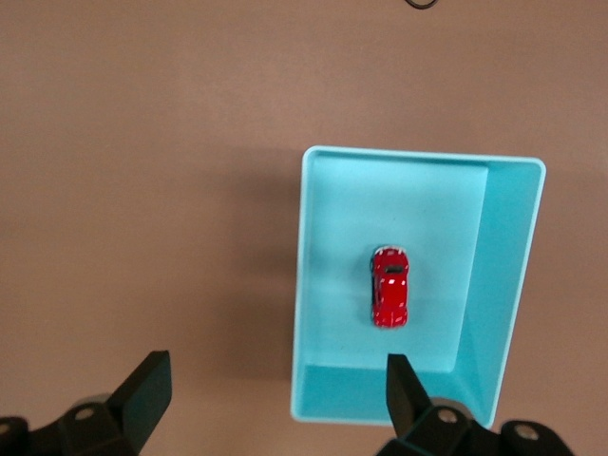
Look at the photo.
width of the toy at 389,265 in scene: 4.2 cm
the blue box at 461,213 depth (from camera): 47.2 cm
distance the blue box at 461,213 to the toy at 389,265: 11.8 cm
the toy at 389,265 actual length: 10.1 cm
